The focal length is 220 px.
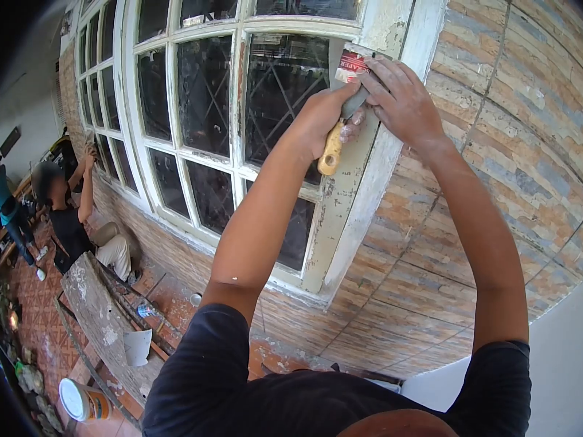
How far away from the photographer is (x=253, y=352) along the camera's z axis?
4.317 feet

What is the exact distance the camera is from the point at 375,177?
42.4 centimetres

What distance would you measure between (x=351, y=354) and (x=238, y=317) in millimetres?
1110

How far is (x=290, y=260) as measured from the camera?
0.760 meters

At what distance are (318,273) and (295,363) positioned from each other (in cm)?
97.1

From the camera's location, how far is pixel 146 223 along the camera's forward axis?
1.130 metres

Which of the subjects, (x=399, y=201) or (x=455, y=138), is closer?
(x=455, y=138)

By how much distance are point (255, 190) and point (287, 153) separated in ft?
0.213

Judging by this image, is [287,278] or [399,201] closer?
[399,201]

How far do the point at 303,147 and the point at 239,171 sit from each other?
1.091 ft

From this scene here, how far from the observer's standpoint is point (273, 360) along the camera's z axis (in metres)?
1.267

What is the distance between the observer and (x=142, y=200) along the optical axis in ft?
3.258

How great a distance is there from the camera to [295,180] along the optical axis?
29.9cm

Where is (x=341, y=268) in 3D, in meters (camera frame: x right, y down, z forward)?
(0.147, 0.148, 0.646)

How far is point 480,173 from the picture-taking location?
0.289m

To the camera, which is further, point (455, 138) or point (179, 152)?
point (179, 152)

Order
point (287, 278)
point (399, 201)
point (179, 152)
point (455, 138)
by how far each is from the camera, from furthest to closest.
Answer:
point (287, 278), point (179, 152), point (399, 201), point (455, 138)

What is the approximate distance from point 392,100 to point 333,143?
107 mm

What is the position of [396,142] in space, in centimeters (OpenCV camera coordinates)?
(18.8, -14.1, 36.1)

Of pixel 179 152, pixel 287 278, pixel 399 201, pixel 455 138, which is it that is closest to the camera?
pixel 455 138

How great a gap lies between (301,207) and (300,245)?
0.415 feet

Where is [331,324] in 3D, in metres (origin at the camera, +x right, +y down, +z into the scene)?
(0.166, 0.452, 0.871)

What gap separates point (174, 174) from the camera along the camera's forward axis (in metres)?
0.779
